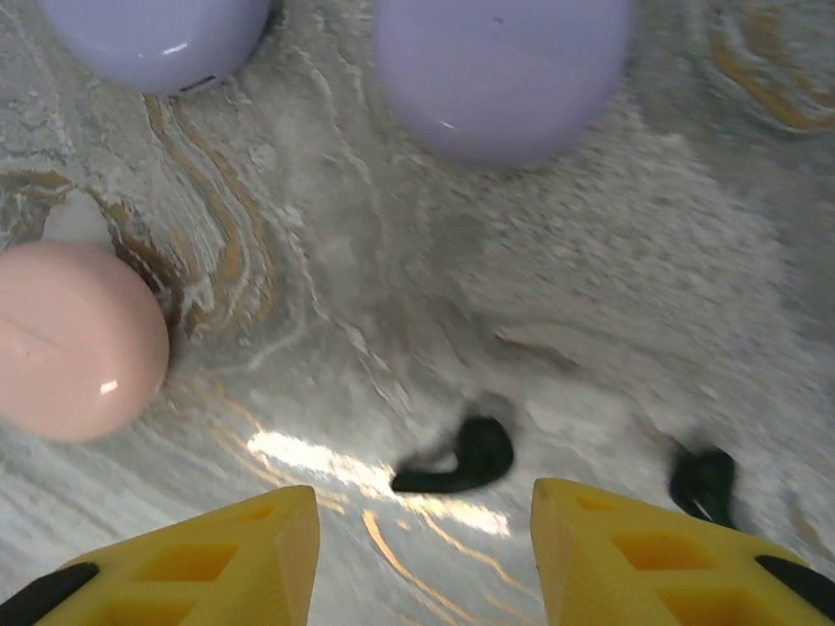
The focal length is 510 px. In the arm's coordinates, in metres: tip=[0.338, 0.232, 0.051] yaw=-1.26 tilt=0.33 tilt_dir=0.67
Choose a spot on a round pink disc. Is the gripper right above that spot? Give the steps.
Round pink disc: pixel (82, 322)
Where the gripper would land: (442, 433)
Error right in the image ≈ -0.078 m
Error up in the image ≈ 0.031 m
Image right, in the arm's axes = (cos(yaw), sin(yaw)) = (cos(-1.26), sin(-1.26)) = (0.306, -0.952)
Image up, in the arm's axes = (-sin(yaw), cos(yaw)) = (0.952, 0.306)
Move = error right * image right + error up * image up = -0.078 * (0.306, -0.952) + 0.031 * (0.952, 0.306) = (0.006, 0.084) m
Target = tip + move = (0.338, 0.232) + (0.006, 0.084) = (0.344, 0.316) m
Length of the move = sqrt(0.006^2 + 0.084^2) = 0.084 m
Lined up (within 0.02 m)? 0.084 >= 0.02, so no
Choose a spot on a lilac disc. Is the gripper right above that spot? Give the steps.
Lilac disc: pixel (497, 84)
Where the gripper would land: (442, 433)
Error right in the image ≈ 0.013 m
Error up in the image ≈ 0.077 m
Image right, in the arm's axes = (cos(yaw), sin(yaw)) = (cos(-1.26), sin(-1.26)) = (0.306, -0.952)
Image up, in the arm's axes = (-sin(yaw), cos(yaw)) = (0.952, 0.306)
Move = error right * image right + error up * image up = 0.013 * (0.306, -0.952) + 0.077 * (0.952, 0.306) = (0.077, 0.011) m
Target = tip + move = (0.338, 0.232) + (0.077, 0.011) = (0.415, 0.243) m
Length of the move = sqrt(0.077^2 + 0.011^2) = 0.078 m
Lined up (within 0.02 m)? 0.078 >= 0.02, so no
